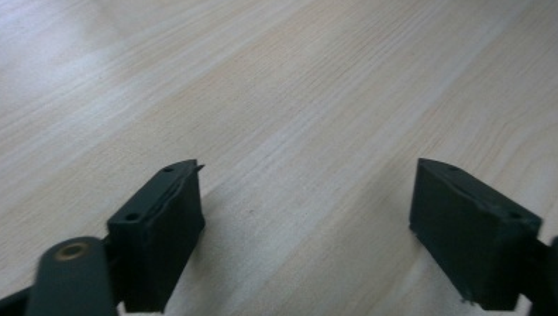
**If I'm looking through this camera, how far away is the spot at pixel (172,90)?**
5.3 in.

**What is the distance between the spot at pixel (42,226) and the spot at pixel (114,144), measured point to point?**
1.4 in.

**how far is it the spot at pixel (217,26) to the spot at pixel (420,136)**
4.3 in.

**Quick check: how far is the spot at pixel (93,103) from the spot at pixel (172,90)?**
1.3 in.

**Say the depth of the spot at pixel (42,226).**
4.2 in.

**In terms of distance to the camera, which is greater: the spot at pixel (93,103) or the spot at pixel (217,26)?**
The spot at pixel (217,26).

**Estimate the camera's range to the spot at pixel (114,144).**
4.8 in.

